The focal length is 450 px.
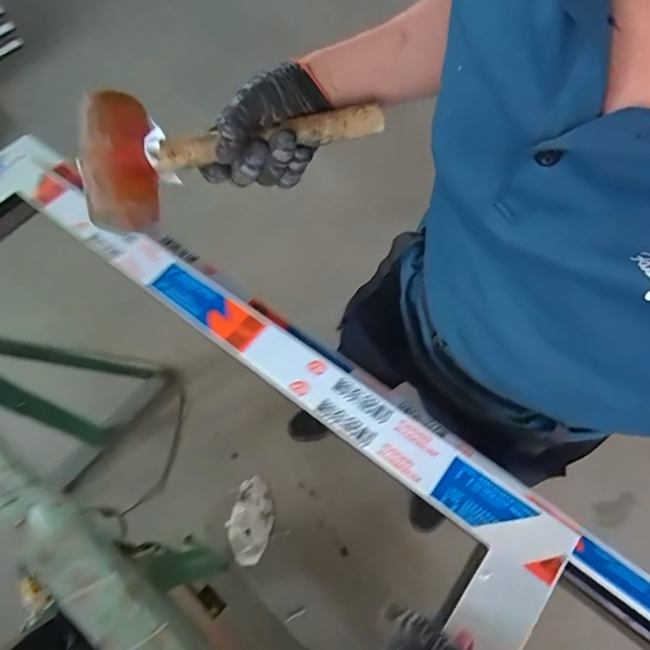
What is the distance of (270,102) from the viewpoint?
0.409 metres

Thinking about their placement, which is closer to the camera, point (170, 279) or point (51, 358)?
point (170, 279)

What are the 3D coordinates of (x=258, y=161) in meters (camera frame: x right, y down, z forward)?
(-0.062, -0.152, 0.423)

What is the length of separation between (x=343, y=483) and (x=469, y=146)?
1.160 meters

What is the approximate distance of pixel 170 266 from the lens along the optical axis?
54.2 centimetres

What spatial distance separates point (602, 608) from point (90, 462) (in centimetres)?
132.0

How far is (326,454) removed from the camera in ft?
4.444

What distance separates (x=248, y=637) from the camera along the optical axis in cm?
106.1

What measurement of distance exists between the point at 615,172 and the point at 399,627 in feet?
1.057

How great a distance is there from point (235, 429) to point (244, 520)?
0.268 m

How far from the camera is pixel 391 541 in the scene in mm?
1279

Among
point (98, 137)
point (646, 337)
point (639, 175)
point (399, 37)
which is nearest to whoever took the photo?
point (639, 175)

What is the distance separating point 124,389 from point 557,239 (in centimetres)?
145.4

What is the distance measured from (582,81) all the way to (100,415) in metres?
1.529

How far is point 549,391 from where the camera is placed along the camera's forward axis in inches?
13.16

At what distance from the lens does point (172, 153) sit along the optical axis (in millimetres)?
427

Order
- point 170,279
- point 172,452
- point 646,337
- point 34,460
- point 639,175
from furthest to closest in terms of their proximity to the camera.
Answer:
1. point 172,452
2. point 34,460
3. point 170,279
4. point 646,337
5. point 639,175

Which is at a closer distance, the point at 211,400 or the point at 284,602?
the point at 284,602

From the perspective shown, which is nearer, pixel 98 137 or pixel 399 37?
pixel 98 137

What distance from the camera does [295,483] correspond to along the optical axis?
1.327 meters

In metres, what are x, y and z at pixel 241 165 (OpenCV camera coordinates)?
(-0.077, -0.148, 0.423)

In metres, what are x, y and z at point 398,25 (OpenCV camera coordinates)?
(0.070, -0.287, 0.436)

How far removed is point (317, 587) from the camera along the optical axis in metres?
1.202
